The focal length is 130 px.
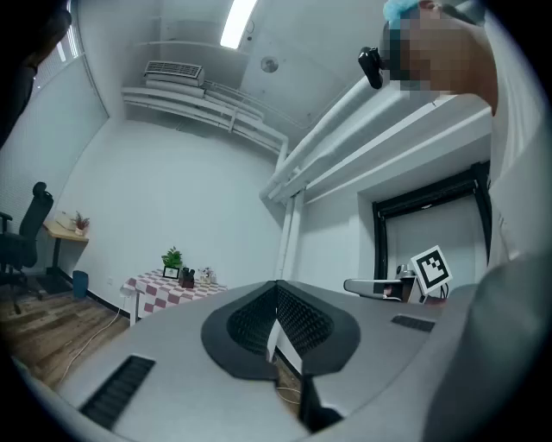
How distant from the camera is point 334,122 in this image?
661 millimetres

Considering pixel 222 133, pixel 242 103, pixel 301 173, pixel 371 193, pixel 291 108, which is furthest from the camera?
pixel 222 133

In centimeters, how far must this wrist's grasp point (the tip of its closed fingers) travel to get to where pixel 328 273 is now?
110.3

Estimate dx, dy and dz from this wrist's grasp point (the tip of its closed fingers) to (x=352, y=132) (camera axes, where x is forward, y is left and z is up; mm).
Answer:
(608, -525, 652)

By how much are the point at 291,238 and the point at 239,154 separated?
147.3cm

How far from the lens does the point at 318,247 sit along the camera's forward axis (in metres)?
1.235

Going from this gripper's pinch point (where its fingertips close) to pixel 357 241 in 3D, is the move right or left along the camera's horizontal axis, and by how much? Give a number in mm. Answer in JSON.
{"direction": "right", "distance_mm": 603}

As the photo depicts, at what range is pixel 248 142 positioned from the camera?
193.3 centimetres

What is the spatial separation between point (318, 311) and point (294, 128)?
2.377 metres

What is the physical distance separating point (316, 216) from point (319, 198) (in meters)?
0.222

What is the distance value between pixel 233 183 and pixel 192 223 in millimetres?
732

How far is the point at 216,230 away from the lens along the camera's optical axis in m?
1.470

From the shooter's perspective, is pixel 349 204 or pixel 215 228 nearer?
pixel 349 204

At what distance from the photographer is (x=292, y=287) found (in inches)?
3.69

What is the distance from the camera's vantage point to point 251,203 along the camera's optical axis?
1.743 m

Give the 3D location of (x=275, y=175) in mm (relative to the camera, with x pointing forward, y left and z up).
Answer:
(1327, -9, 462)

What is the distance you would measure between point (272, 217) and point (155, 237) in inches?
58.31

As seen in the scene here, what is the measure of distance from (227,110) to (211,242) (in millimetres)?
1640

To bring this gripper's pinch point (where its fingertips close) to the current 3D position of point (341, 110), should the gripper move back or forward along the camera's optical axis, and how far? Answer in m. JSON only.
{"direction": "forward", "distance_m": 0.465}

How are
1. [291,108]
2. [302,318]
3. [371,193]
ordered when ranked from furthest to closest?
[291,108], [371,193], [302,318]

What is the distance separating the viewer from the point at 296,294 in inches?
3.17

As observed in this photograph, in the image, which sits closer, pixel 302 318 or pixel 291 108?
pixel 302 318

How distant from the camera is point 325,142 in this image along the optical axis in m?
1.567

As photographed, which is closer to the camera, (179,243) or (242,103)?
(179,243)

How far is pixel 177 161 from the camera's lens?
1399mm

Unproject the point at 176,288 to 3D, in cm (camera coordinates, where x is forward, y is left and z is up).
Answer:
(80.8, 77.0, -54.3)

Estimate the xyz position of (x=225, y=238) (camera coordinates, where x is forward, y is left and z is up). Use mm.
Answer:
(1501, 589, -229)
